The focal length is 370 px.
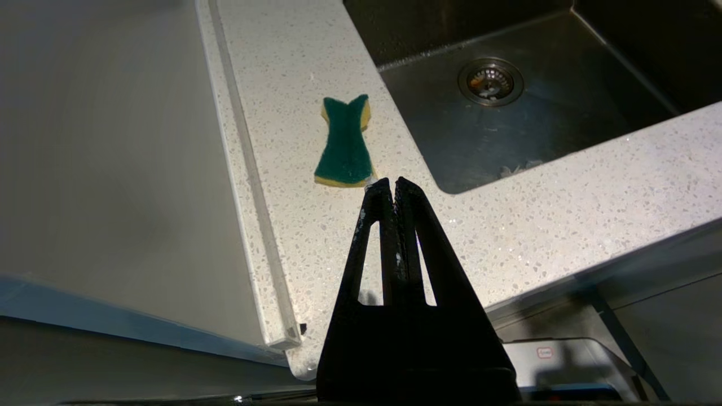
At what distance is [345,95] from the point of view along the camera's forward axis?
1.341 feet

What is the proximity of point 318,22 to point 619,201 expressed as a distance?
38.9cm

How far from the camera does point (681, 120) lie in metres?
0.35

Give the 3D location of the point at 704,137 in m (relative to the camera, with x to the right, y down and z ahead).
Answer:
(0.323, -0.066, 0.348)

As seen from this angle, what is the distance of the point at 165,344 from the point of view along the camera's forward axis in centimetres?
17.1

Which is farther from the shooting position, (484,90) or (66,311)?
(484,90)

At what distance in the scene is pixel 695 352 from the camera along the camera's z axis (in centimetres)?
77.5

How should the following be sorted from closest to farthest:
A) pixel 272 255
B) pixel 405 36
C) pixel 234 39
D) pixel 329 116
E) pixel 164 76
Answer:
pixel 164 76
pixel 272 255
pixel 329 116
pixel 234 39
pixel 405 36

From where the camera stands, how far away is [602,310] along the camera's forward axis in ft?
3.30

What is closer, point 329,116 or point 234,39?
point 329,116

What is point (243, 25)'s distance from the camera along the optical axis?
468mm

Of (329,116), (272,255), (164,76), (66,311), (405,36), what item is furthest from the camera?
(405,36)

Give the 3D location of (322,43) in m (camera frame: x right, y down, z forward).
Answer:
(-0.049, -0.199, 0.448)

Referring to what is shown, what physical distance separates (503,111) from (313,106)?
380mm

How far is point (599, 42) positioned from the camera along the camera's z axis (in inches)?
26.95

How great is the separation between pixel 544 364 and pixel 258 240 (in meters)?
0.81

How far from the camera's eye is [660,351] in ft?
2.82

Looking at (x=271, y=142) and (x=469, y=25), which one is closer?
(x=271, y=142)

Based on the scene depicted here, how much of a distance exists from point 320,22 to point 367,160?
230 millimetres

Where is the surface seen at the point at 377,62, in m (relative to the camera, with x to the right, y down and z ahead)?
(0.026, -0.263, 0.669)

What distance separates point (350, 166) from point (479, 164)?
1.035 ft

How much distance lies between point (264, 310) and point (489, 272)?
183mm

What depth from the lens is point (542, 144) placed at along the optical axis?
1.971ft
